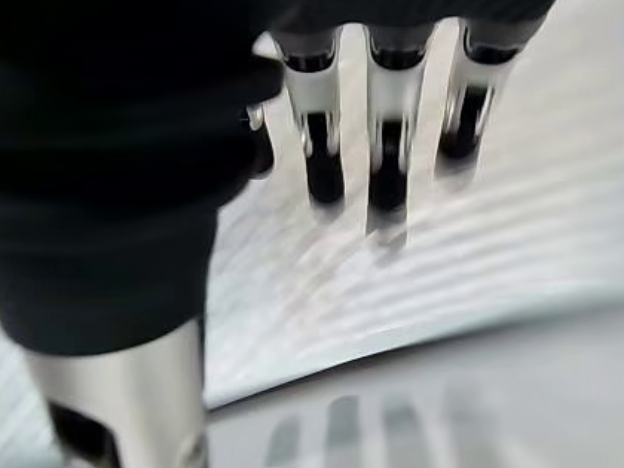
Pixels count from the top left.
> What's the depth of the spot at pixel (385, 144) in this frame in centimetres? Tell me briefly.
Looks like 13.5 centimeters.
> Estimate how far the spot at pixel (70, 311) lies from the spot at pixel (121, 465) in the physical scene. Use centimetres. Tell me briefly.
roughly 3.3 centimeters
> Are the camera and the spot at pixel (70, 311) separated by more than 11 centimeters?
No.
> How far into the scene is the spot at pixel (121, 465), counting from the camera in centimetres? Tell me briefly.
Estimated at 8.0 centimeters.
